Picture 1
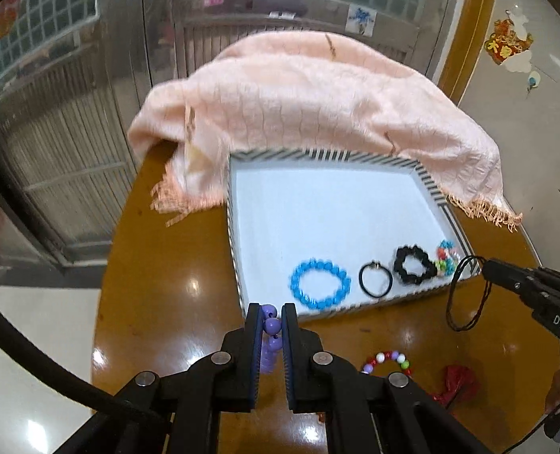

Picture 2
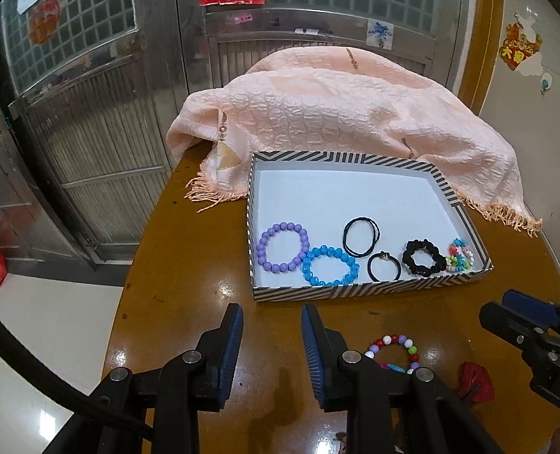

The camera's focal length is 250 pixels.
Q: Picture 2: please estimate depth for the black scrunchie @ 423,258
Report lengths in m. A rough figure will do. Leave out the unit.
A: 0.29
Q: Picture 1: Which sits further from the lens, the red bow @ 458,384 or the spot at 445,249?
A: spot at 445,249
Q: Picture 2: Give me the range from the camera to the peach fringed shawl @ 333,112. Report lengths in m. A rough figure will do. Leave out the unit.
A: 0.36
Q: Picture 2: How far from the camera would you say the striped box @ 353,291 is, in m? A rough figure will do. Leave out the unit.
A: 0.24
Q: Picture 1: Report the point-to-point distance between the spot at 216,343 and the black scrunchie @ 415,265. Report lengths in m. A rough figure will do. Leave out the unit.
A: 0.26
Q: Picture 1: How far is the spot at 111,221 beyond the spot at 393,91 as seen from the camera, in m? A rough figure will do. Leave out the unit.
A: 0.48
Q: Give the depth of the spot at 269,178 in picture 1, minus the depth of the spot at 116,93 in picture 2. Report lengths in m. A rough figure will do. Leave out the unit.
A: -0.22
